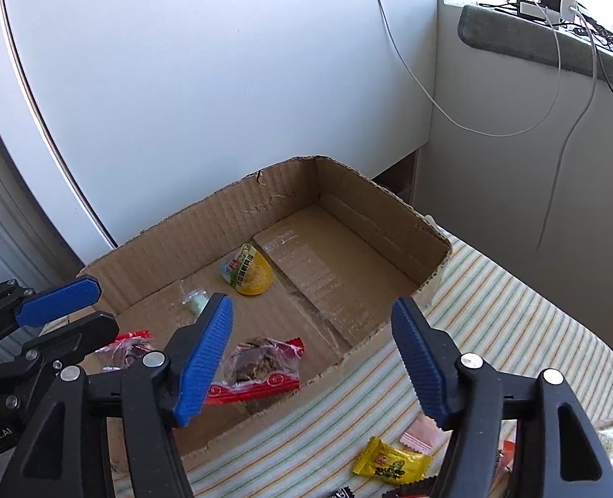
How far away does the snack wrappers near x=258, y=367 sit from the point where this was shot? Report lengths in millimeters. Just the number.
153
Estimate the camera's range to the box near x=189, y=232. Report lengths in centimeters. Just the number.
24.9
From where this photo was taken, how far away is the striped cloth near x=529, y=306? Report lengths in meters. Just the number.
0.204
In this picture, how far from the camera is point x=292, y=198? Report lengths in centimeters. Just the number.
29.4
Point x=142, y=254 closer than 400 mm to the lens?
Yes.
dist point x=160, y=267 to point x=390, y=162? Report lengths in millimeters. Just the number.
467
